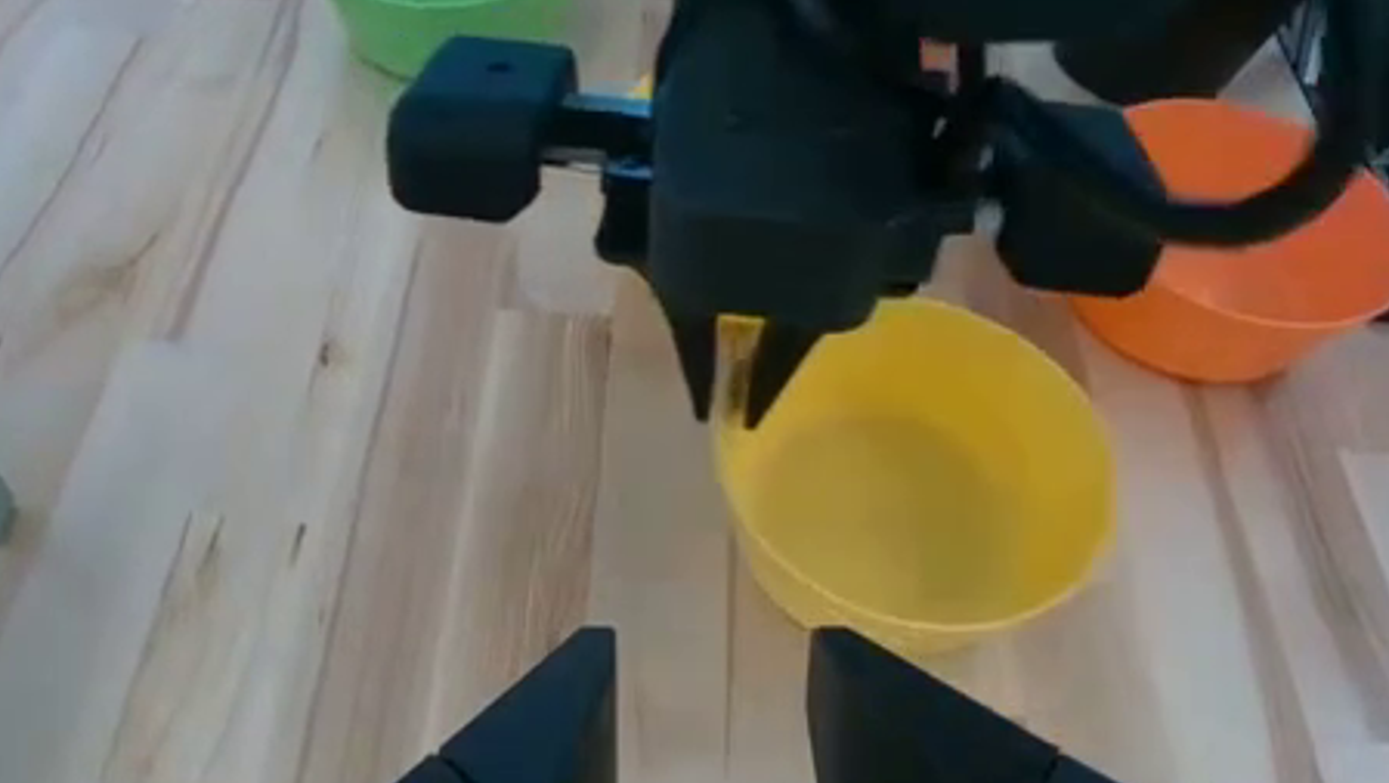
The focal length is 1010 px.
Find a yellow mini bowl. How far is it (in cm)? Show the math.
Pixel: (920, 481)
Opposite edges: (763, 583), (1074, 387)
Span in pixels = √((1074 - 763)² + (583 - 387)²) = 368 px
Actual span ≈ 11.7 cm
Depth = focal length × actual span / span in pixels = 1010 × 11.7 / 368 = 32.1 cm
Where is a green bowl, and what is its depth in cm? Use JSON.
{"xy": [397, 4], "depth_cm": 40.8}
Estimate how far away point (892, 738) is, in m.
0.081
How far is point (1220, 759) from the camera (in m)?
0.297
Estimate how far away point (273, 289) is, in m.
0.379
